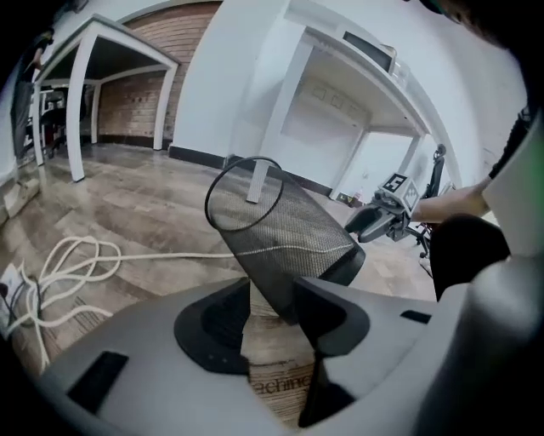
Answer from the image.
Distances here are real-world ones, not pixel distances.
### Straight-line distance, the spot at pixel (377, 256) to the spot at pixel (377, 263)? No need to be exact.
8 cm

### Please compute the straight-line distance between the spot at pixel (172, 134) and the spot at pixel (229, 270). No need to be exact.
124 cm

### How far is the spot at pixel (229, 270) from me, looking through this camera? No need to be exact.
29 cm

### please estimate depth for the spot at pixel (172, 134)
No need to be exact.
83 cm

### I'd like the distance from the camera to the spot at pixel (377, 256). No need to be exact.
56 cm

### Of the spot at pixel (348, 110) and the spot at pixel (377, 263), which has the smaller depth?
the spot at pixel (377, 263)

### For this image, determine the depth of the spot at pixel (193, 275). No need to be exact.
24 cm

